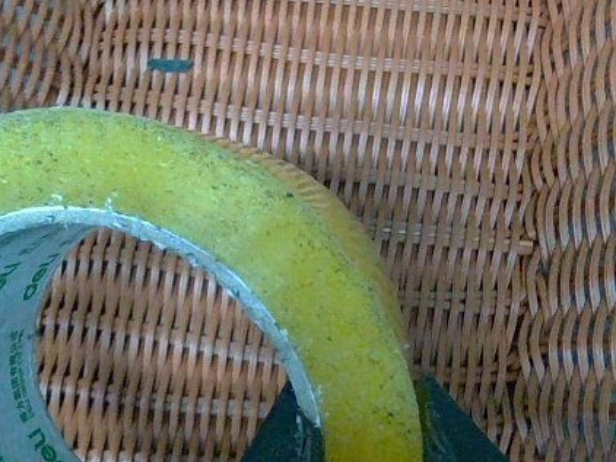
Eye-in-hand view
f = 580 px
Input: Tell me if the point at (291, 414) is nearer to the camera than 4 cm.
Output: nope
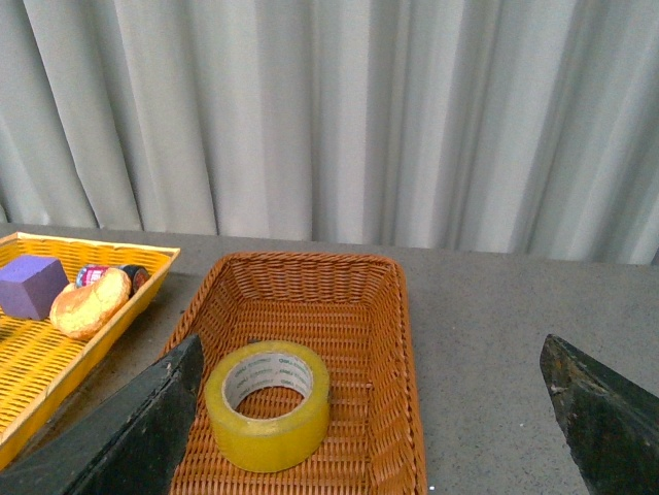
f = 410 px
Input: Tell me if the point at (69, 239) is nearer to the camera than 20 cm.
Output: nope
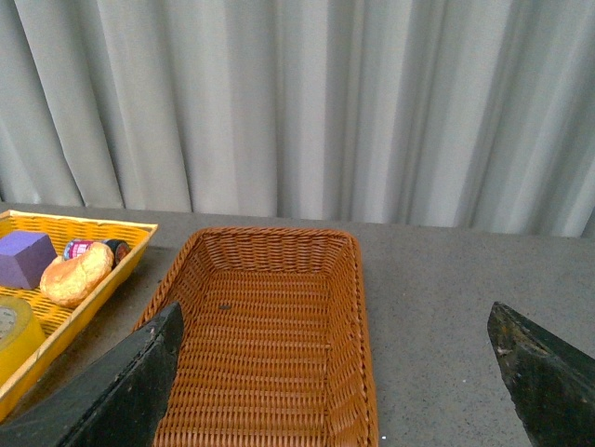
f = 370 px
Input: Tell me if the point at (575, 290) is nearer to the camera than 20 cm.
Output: nope
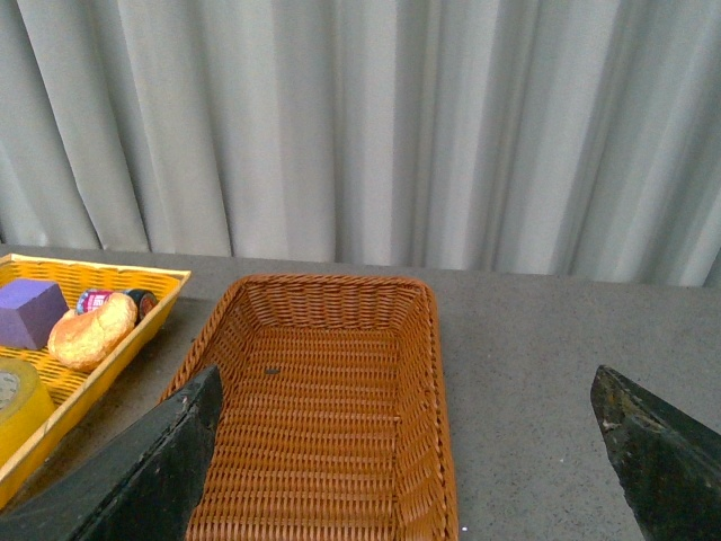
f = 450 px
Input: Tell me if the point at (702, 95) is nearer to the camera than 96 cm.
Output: yep
